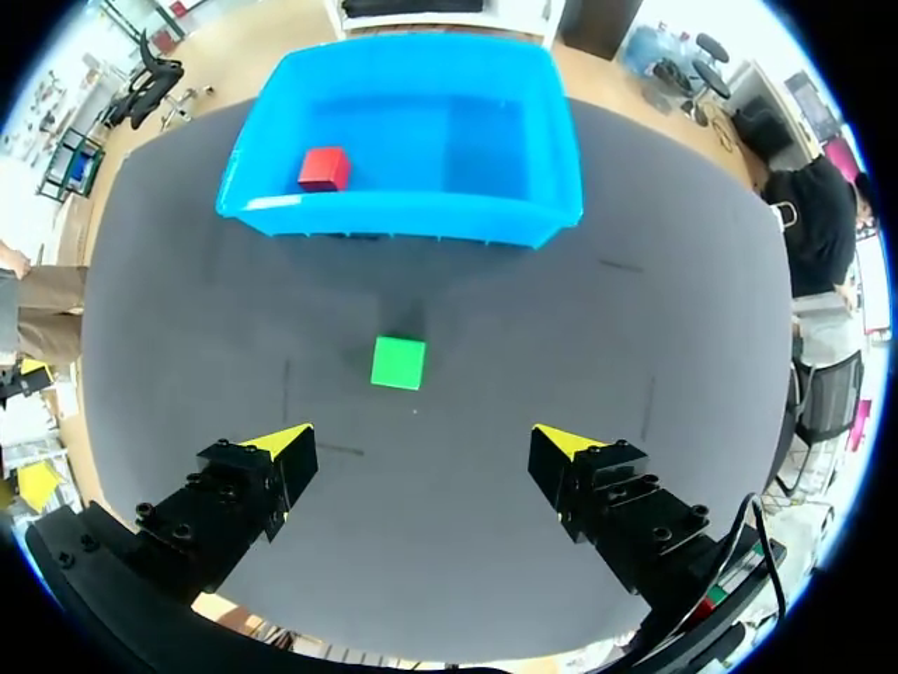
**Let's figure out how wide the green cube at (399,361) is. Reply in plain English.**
Around 3.1 centimetres across.

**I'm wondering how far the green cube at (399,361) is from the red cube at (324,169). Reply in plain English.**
Roughly 14.8 centimetres in a straight line.

